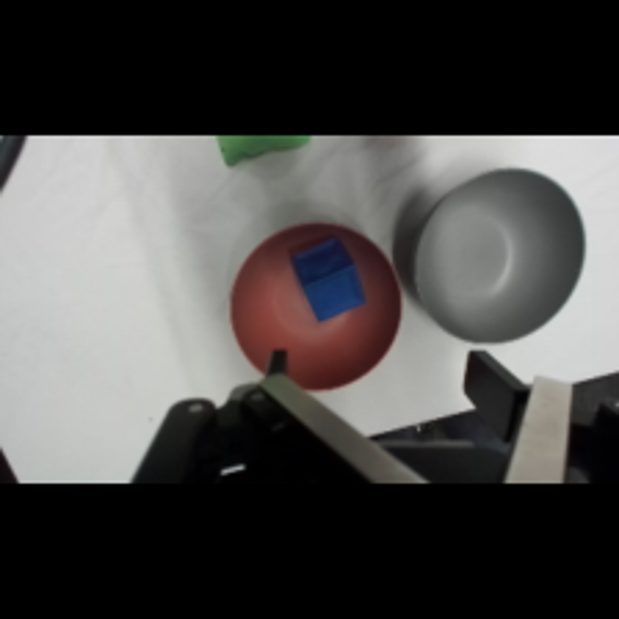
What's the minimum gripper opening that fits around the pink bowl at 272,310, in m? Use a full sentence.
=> The estimated width of the pink bowl at 272,310 is 0.172 meters.
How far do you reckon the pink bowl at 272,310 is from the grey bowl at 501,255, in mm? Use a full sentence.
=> The real-world distance between the pink bowl at 272,310 and the grey bowl at 501,255 is approximately 273 millimeters.
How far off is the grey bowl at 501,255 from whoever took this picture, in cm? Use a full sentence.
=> The distance from the camera to the grey bowl at 501,255 is 38.7 centimeters.
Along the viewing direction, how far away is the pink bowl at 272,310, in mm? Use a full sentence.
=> The camera is separated from the pink bowl at 272,310 by 385 millimeters.
